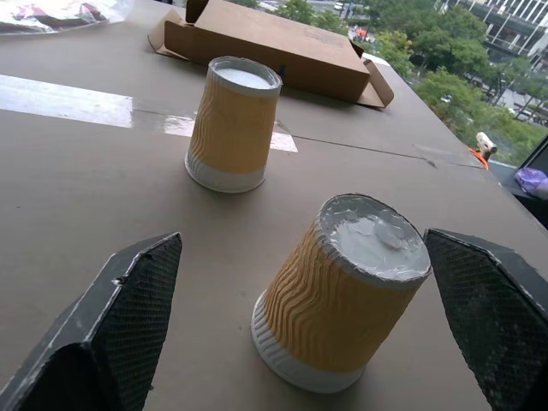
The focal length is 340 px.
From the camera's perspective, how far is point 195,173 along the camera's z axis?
261 millimetres

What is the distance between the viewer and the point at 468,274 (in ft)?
0.264

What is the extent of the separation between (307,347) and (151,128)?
0.231m

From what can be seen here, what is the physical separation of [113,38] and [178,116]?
0.201m

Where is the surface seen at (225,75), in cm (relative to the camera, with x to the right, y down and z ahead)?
(-3.0, -8.6, 22.4)

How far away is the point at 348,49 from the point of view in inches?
21.74

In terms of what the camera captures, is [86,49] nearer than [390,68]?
Yes

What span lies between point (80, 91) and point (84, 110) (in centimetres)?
3.4

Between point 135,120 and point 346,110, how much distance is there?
0.983ft

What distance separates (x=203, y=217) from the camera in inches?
9.33

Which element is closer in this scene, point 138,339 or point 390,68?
point 138,339

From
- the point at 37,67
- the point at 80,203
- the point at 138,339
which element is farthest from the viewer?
the point at 37,67

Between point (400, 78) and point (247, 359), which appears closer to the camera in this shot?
point (247, 359)

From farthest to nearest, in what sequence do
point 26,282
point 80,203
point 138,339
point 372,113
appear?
point 372,113 > point 80,203 > point 26,282 > point 138,339

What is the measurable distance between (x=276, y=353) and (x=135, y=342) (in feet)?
0.363

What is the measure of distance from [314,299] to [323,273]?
13 mm

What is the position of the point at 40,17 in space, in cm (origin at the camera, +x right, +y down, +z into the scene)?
(-26.5, -21.6, 38.5)

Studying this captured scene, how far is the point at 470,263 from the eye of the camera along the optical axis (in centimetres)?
7.9

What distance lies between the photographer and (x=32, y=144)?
9.45 inches

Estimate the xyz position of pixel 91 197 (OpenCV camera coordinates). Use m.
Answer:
(-0.117, -0.005, 0.220)

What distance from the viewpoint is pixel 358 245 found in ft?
0.461

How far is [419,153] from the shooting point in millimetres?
448

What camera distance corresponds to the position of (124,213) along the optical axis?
219 mm
